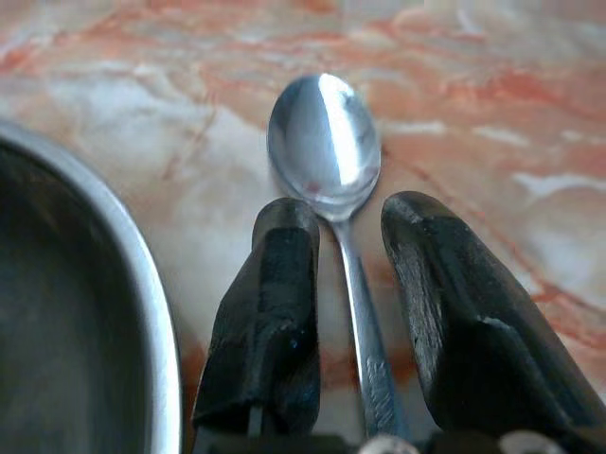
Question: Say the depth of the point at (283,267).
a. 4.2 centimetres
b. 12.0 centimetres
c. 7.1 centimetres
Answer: c.

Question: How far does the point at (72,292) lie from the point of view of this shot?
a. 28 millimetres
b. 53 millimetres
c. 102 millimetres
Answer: c.

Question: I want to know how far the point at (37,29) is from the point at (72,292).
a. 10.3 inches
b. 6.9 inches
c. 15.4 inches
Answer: b.

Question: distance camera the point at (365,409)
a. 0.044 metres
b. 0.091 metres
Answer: b.

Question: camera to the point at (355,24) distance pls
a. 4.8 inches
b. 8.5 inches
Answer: b.

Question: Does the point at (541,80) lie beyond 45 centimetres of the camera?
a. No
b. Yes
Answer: a.

